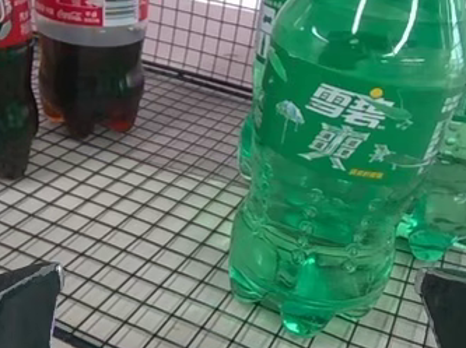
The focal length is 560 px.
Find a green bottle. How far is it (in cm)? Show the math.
Location: (368, 63)
Edges: (261, 78), (446, 126)
Size in the image = √((446 - 261)² + (126 - 78)²) = 191 px
Actual size ≈ 5.9 cm
Depth = focal length · actual size / size in the image = 560 · 5.9 / 191 = 17.3 cm
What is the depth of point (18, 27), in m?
0.255
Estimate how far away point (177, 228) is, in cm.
27.1
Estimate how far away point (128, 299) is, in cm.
22.4
